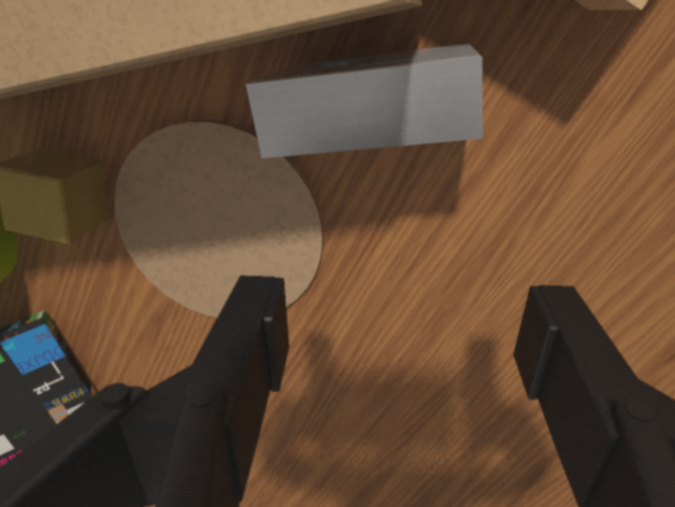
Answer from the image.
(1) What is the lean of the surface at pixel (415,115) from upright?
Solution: 90°
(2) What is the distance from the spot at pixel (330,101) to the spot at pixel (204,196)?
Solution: 0.093m
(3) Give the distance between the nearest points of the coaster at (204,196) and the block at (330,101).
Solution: 0.015m
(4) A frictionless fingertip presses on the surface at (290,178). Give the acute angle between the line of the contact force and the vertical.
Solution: 0°
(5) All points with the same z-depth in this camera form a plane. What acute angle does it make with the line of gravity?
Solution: 62°
